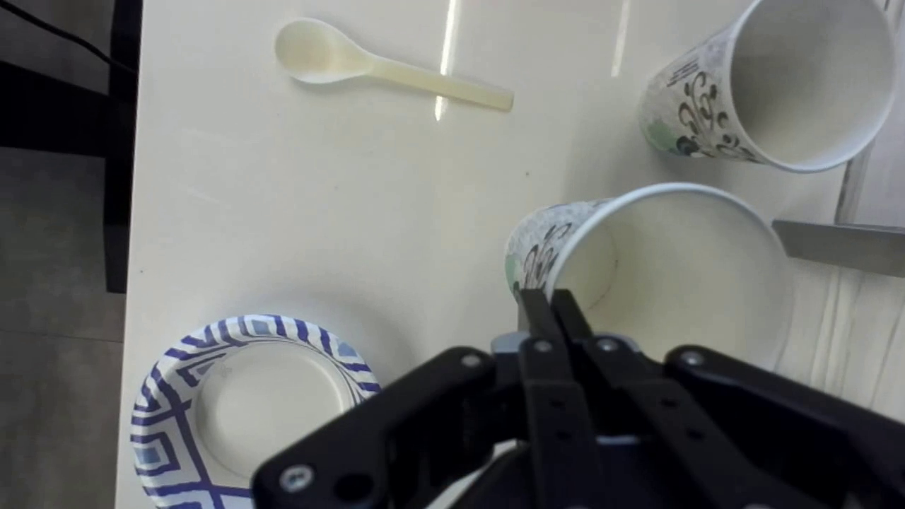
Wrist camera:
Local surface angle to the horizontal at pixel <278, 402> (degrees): 3
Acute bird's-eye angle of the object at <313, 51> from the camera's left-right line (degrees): 13
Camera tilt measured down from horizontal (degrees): 79
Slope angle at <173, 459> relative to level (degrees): 64
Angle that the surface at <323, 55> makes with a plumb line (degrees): 89
